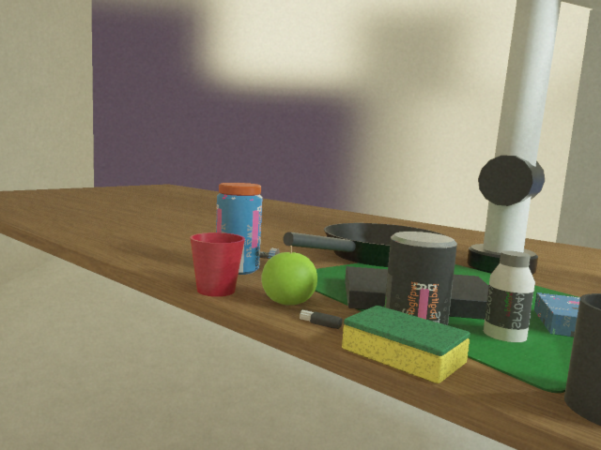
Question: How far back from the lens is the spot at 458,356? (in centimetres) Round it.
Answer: 50

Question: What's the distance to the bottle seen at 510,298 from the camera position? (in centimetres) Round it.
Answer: 57

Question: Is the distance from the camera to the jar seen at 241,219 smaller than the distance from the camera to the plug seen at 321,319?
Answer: No.

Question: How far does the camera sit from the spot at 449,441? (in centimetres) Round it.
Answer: 198

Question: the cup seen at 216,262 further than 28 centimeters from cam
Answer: Yes.

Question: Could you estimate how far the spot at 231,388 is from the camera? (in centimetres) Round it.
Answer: 224

